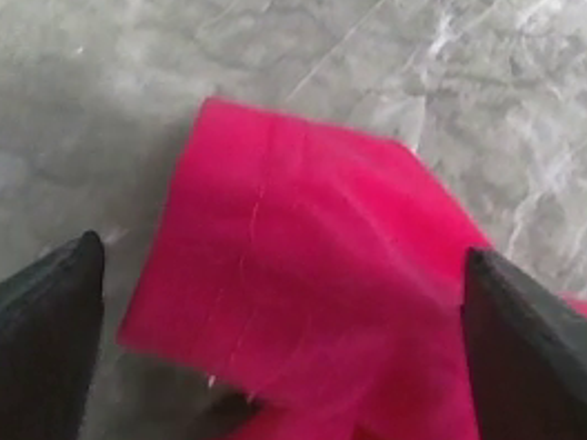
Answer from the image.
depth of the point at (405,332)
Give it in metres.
0.165 m.
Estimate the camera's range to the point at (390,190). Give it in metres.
0.171 m.
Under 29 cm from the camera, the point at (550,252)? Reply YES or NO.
YES.
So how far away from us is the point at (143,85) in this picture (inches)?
6.7 in.
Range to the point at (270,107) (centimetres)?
18.1 cm.
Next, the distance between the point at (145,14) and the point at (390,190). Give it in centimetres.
5.9 cm.
